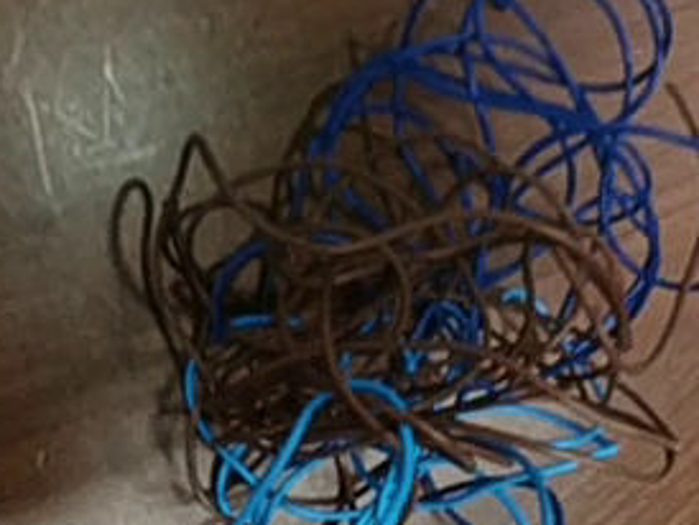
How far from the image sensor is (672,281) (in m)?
0.253

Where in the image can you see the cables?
(434, 324)

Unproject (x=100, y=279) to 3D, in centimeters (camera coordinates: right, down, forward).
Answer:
(-5.2, 0.4, 17.4)

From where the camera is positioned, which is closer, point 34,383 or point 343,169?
point 34,383

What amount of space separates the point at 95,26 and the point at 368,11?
6.8 centimetres

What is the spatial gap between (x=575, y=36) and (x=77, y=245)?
6.00 inches

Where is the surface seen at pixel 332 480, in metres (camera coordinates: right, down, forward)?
(-0.004, 0.051, 0.197)

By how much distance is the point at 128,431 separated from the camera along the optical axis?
0.176 m

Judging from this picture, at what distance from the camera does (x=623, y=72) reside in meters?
0.246

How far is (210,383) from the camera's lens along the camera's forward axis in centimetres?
18.1

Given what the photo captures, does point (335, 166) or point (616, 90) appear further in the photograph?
point (616, 90)

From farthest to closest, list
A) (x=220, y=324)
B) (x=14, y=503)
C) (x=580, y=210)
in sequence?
1. (x=580, y=210)
2. (x=220, y=324)
3. (x=14, y=503)

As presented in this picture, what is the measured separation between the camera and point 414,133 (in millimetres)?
207

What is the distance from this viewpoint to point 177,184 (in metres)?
0.182

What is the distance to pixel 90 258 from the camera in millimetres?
173

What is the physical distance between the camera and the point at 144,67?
17.9 cm

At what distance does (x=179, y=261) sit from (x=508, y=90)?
99 millimetres
